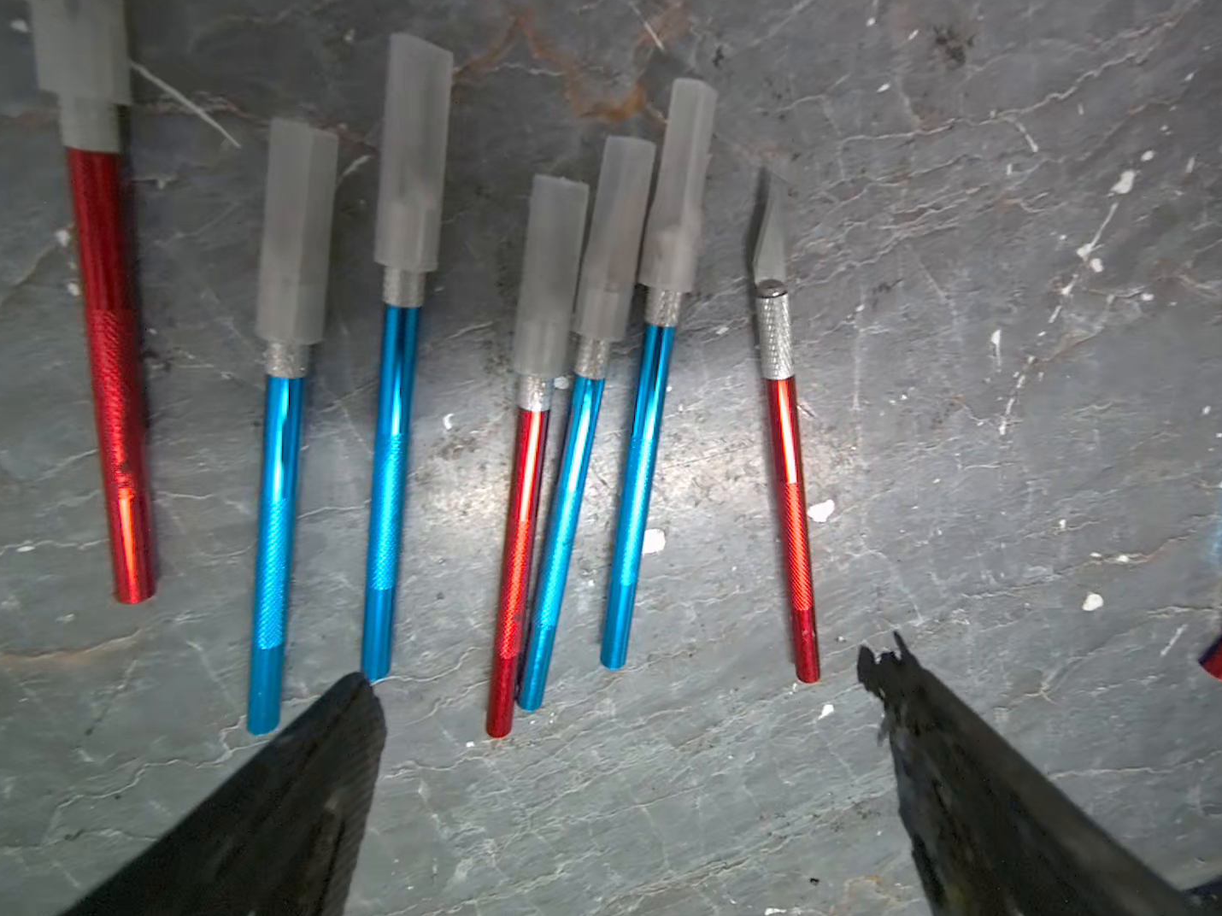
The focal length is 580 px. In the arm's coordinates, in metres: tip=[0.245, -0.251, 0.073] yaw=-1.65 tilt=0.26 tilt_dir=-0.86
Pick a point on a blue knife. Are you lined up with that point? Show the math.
Blue knife: pixel (637, 476)
Where the gripper would land: (594, 524)
Offset right in the picture ≈ 0.011 m
Offset up in the picture ≈ 0.015 m
Picture right, in the arm's axes = (cos(yaw), sin(yaw)) = (cos(-1.65), sin(-1.65)) = (-0.079, -0.997)
Picture up, in the arm's axes = (-sin(yaw), cos(yaw)) = (0.997, -0.079)
Move = offset right × picture right + offset up × picture up = 0.011 × (-0.079, -0.997) + 0.015 × (0.997, -0.079) = (0.014, -0.012) m
New position = tip + move = (0.245, -0.251) + (0.014, -0.012) = (0.259, -0.263) m
Distance to move = √(0.014² + (-0.012)²) = 0.018 m
Lined up (within 0.02 m)? 0.018 < 0.02, so yes
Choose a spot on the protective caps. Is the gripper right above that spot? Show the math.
Protective caps: pixel (412, 156)
Where the gripper would land: (594, 524)
Offset right in the picture ≈ -0.035 m
Offset up in the picture ≈ 0.085 m
Picture right, in the arm's axes = (cos(yaw), sin(yaw)) = (cos(-1.65), sin(-1.65)) = (-0.079, -0.997)
Picture up, in the arm's axes = (-sin(yaw), cos(yaw)) = (0.997, -0.079)
Move = offset right × picture right + offset up × picture up = -0.035 × (-0.079, -0.997) + 0.085 × (0.997, -0.079) = (0.088, 0.028) m
New position = tip + move = (0.245, -0.251) + (0.088, 0.028) = (0.333, -0.223) m
Distance to move = √(0.088² + 0.028²) = 0.092 m
Lined up (within 0.02 m)? 0.092 ≥ 0.02, so no
